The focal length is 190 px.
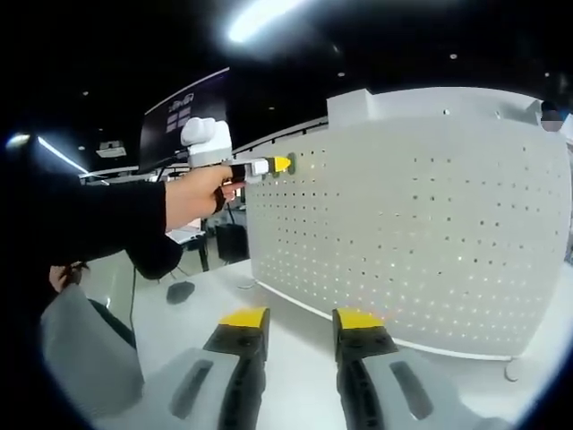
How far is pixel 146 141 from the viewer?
2.163 feet

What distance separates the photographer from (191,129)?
20.5 centimetres

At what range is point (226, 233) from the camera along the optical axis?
251.8cm

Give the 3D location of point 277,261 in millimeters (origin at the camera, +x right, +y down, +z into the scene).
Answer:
(-48, 99, 446)

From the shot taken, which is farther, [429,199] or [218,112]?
[218,112]

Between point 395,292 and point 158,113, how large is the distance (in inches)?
43.45

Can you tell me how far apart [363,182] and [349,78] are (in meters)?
2.74

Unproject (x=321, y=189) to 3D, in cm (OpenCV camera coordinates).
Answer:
(4.2, -5.4, 32.9)

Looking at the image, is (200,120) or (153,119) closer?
(200,120)

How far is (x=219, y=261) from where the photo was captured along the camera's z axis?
2763 mm

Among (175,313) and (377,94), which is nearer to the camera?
(175,313)

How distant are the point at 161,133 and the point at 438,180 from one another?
971 millimetres

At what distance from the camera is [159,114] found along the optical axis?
2.034 feet

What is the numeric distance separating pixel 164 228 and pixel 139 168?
0.86m

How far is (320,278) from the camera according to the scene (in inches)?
14.19

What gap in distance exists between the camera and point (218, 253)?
9.158 ft

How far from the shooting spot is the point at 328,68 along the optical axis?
1940mm
